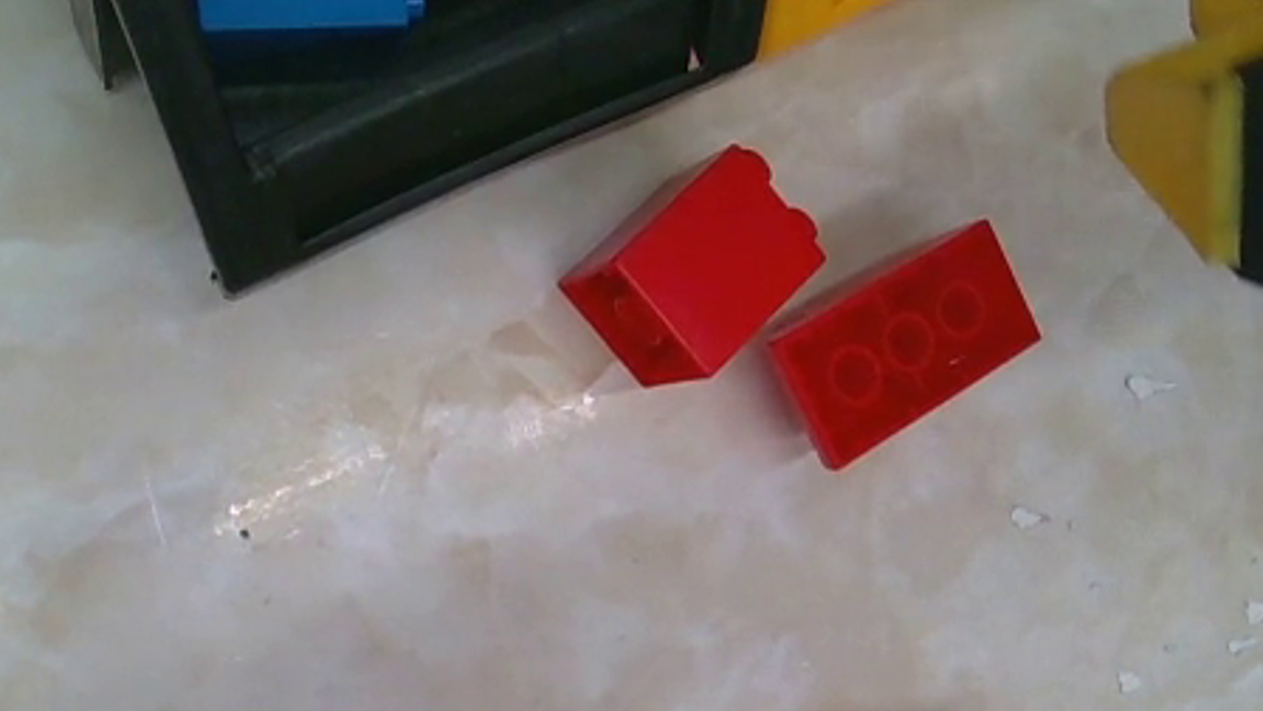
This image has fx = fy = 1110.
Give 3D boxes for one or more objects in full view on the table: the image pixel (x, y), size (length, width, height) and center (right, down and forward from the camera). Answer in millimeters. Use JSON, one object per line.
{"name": "red toy brick", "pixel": [714, 255], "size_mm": [43, 34, 32], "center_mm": [10, -18, 247]}

